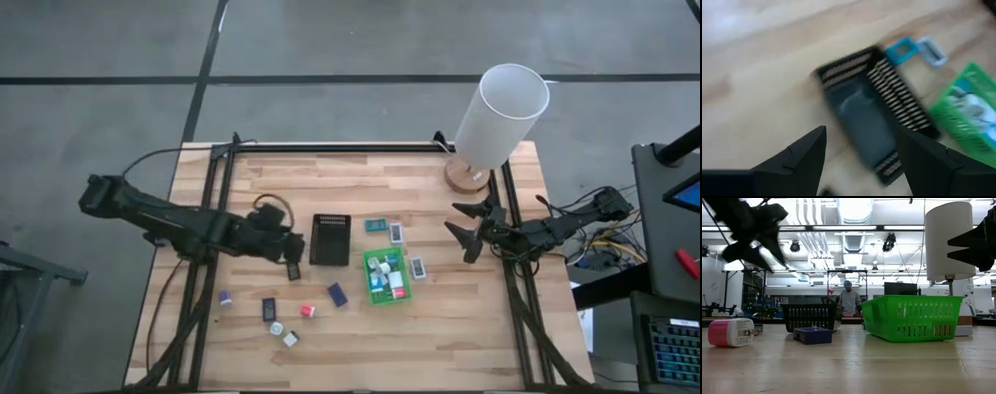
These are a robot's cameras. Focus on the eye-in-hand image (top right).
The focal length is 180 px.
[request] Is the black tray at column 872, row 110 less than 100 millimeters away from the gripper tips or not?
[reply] no
